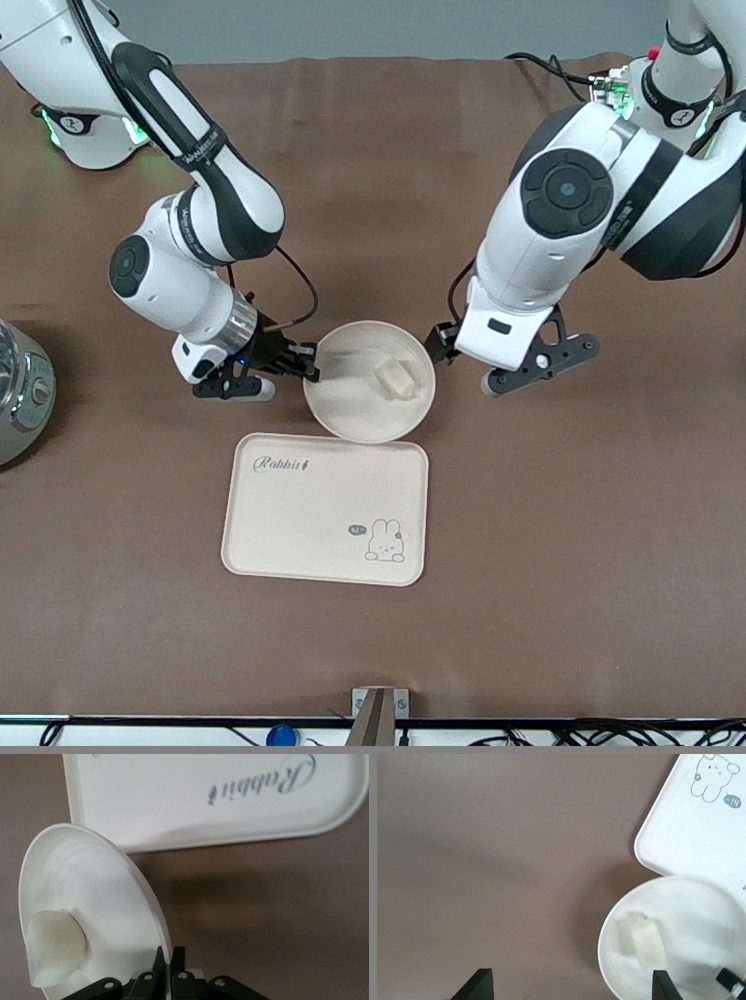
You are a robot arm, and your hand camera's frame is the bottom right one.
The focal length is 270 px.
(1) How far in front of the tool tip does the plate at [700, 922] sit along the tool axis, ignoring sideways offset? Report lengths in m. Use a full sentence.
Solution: The plate at [700, 922] lies ahead of the gripper tips, along the gripper axis, by 0.252m.
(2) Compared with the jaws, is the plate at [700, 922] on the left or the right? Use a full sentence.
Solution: To grasp the plate at [700, 922], the jaws have to slide right.
